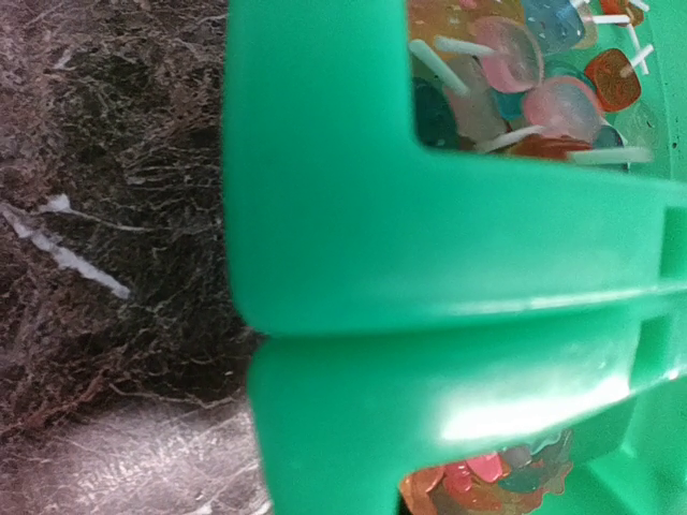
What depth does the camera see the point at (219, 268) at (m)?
0.144 metres
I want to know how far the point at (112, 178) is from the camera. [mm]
115 millimetres
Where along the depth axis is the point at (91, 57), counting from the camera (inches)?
4.1 inches
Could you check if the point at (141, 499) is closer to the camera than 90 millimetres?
no
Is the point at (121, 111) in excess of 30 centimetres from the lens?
no
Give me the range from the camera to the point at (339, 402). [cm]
4.0 centimetres
